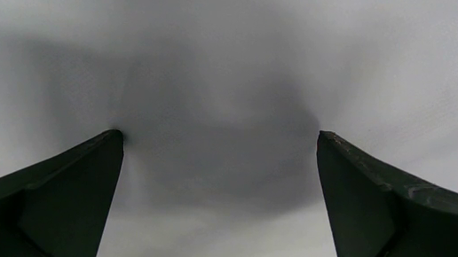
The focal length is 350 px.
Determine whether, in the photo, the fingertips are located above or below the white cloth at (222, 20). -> Below
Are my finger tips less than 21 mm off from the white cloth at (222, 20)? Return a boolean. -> False
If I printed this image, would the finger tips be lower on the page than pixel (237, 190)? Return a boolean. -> False
